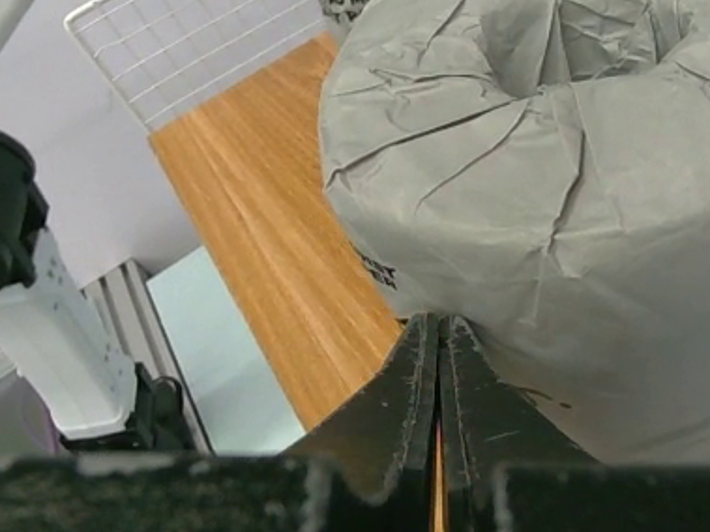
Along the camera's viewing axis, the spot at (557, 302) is 11.6 cm out.
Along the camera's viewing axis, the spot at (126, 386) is 61.6 cm out.
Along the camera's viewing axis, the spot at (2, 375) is 92.6 cm out.
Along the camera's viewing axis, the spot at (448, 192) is 11.5 cm out.
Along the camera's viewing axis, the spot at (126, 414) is 61.1 cm out.
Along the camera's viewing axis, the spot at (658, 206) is 10.6 cm out.
